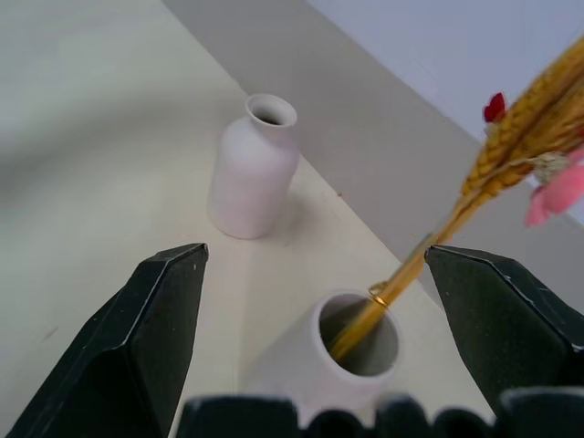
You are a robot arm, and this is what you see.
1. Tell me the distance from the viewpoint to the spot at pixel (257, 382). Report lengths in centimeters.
Close to 25.5 centimeters.
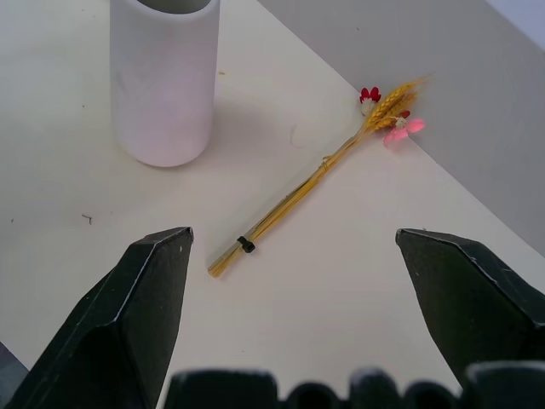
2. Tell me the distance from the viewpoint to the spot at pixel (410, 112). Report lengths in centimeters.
Close to 42.1 centimeters.
